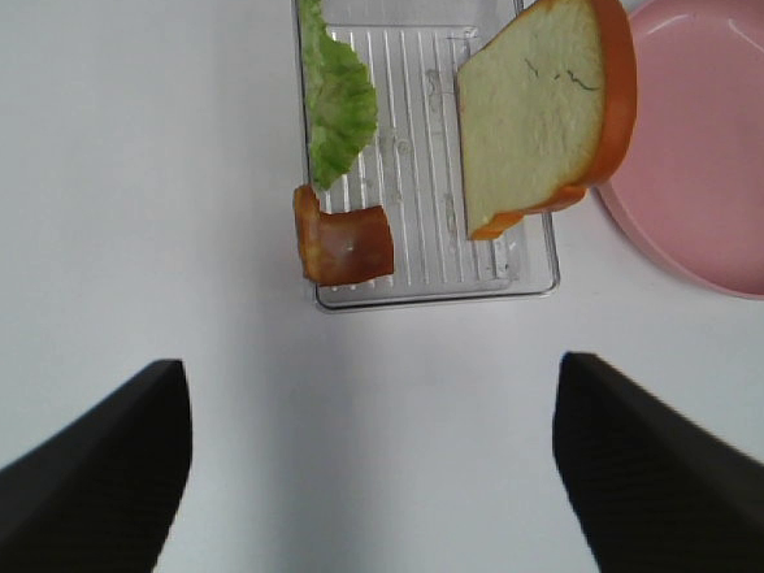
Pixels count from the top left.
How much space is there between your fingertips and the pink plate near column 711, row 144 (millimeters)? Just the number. 396
